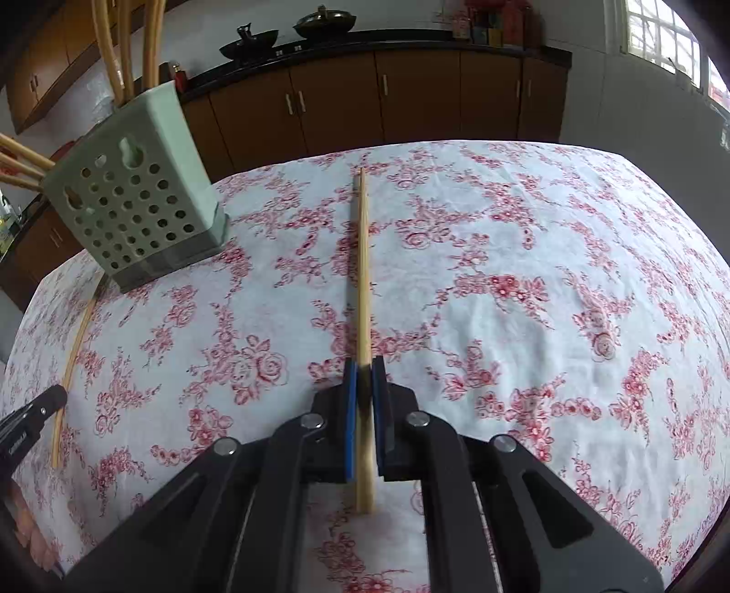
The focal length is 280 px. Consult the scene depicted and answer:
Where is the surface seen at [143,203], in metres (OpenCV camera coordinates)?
(-0.162, -0.069, 0.150)

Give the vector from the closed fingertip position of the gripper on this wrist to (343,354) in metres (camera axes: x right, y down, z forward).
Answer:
(-0.011, -0.008, 0.011)

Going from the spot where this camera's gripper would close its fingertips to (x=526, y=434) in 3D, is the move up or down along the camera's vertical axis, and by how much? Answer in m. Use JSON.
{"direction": "down", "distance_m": 0.025}

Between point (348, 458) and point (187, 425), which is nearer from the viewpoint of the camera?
point (348, 458)

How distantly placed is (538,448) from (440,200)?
19.2 cm

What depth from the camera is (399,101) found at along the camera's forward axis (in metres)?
1.08

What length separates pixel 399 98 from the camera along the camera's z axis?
3.493ft

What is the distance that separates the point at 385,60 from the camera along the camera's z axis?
0.91 meters

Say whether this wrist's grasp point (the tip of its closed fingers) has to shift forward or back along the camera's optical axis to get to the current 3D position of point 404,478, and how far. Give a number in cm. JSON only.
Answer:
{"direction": "back", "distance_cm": 6.8}

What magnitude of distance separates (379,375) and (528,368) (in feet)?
0.27

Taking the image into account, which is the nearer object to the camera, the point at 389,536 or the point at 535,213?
the point at 389,536

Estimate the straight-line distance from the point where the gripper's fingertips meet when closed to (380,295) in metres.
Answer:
0.05

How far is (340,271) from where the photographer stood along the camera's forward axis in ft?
0.58

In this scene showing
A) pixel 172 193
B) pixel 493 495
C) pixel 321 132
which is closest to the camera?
pixel 493 495

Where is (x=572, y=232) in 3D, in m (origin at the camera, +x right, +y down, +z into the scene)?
(0.172, -0.054, 0.180)

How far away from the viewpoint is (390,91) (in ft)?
3.38

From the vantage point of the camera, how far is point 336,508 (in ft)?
0.30

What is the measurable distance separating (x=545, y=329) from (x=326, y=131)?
4.353ft

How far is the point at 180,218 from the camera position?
0.572 ft

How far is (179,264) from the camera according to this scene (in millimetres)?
201

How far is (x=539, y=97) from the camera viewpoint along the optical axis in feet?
3.41

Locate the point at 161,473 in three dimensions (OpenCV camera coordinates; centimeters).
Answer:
(-11.1, 9.6, 10.0)

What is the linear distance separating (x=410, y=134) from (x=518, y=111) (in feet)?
2.17

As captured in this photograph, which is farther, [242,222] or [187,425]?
[242,222]

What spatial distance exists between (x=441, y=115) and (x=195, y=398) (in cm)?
149.0

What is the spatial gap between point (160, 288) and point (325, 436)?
0.21 meters

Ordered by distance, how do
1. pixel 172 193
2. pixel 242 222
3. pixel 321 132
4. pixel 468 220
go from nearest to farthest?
pixel 172 193, pixel 468 220, pixel 242 222, pixel 321 132
